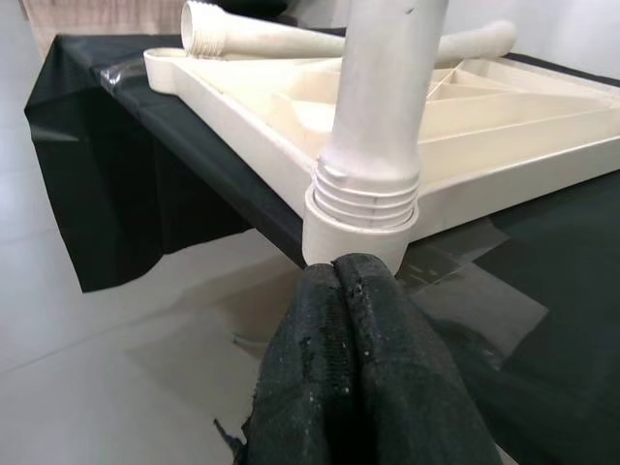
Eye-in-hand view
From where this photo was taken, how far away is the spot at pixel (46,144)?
In camera coordinates, the spot at pixel (46,144) has a depth of 64.4cm.
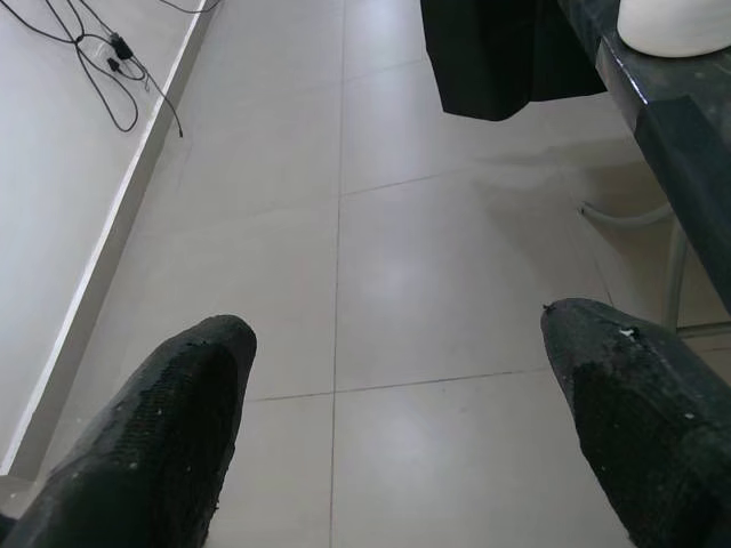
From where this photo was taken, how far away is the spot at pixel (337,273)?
In camera coordinates, the spot at pixel (337,273) has a depth of 106.2cm.
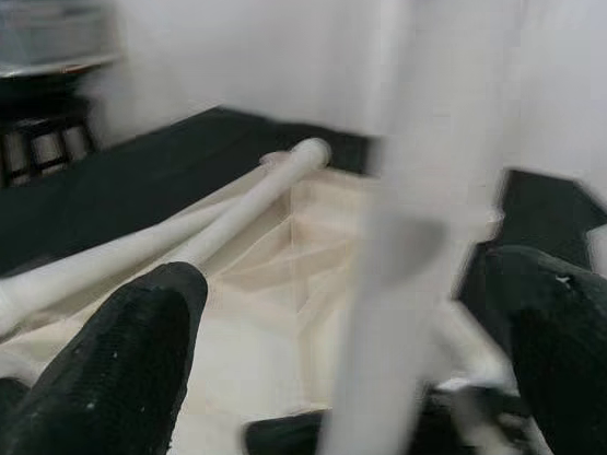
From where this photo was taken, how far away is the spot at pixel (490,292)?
In camera coordinates, the spot at pixel (490,292) has a depth of 9.6cm.
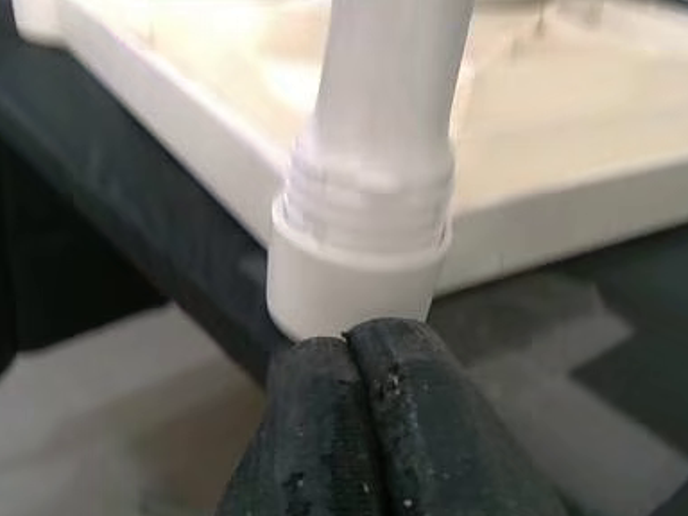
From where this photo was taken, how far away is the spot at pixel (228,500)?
In camera coordinates, the spot at pixel (228,500) has a depth of 6.8cm.
